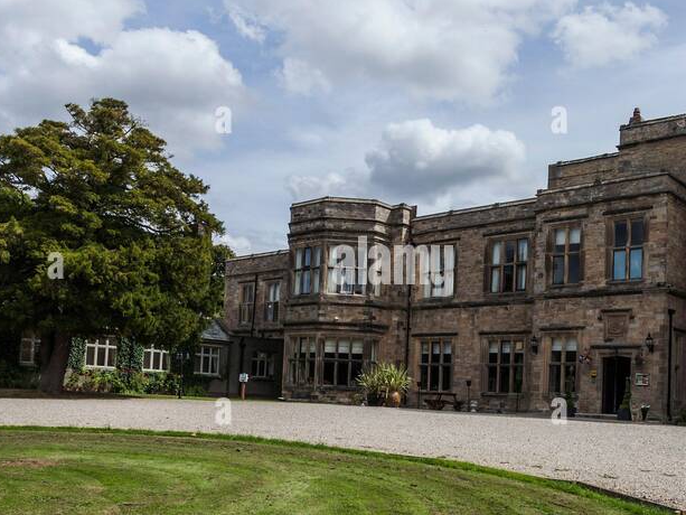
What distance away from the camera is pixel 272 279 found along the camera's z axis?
45321 millimetres

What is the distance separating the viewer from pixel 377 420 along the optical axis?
22.6m

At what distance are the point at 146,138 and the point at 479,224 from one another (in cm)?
1521

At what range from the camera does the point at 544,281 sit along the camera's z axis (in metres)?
30.4

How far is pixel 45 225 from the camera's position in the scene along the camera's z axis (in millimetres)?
28052

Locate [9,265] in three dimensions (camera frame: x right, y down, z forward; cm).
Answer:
(-1219, 41, 2802)

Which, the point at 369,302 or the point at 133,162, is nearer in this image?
the point at 133,162

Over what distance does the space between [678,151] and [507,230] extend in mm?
7917

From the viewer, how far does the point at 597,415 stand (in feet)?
88.6

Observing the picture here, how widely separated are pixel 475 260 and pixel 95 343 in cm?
1897

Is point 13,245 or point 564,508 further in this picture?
point 13,245

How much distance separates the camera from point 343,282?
3573 centimetres

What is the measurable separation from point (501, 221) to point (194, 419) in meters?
18.7

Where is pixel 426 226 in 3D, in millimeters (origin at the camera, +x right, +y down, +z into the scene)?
(4231, -1449, 36395)

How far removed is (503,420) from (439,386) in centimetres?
940

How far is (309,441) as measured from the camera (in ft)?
48.9

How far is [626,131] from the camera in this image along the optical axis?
31.6 metres

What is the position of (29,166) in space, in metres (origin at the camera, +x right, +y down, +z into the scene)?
(-11.59, -3.29, 28.66)

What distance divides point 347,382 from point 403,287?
5.48 m

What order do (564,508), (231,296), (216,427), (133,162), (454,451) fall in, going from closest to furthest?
(564,508) → (454,451) → (216,427) → (133,162) → (231,296)

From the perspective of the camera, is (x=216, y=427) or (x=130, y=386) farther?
(x=130, y=386)

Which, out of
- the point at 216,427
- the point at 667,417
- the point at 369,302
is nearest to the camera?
the point at 216,427

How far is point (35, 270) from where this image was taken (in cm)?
2789
